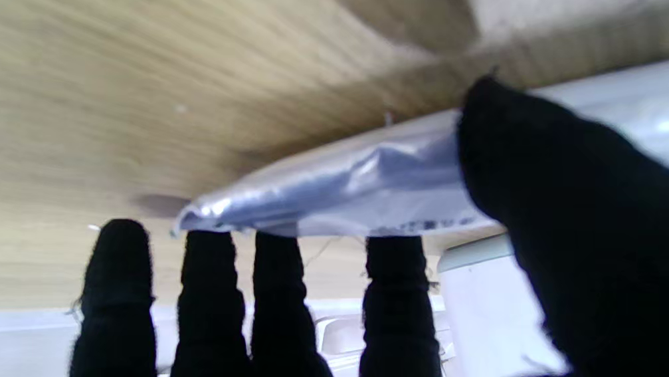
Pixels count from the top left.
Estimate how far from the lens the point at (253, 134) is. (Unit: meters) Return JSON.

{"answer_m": 0.088}

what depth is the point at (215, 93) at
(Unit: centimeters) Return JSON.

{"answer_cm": 7.1}

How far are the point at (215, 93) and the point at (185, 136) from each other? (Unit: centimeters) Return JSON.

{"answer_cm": 1.9}

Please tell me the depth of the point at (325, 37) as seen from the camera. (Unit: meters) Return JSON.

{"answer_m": 0.062}

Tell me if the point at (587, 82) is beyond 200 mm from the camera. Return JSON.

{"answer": false}

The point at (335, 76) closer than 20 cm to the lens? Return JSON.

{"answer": true}

